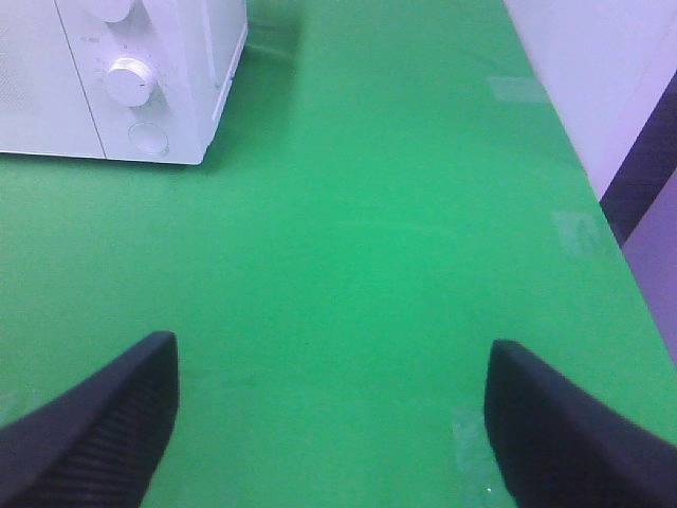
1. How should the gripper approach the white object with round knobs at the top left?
Move in slowly with the fingers open and avoid bumping the round knobs that stick out of its front.
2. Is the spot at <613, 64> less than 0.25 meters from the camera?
No.
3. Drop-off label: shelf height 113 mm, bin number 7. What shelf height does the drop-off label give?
The label gives a shelf height of 113 mm.
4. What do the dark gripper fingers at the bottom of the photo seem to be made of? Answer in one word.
Plastic
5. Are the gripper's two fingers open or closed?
The two fingers are open, with a wide gap between them.
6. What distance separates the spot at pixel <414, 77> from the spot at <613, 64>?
0.227 meters.
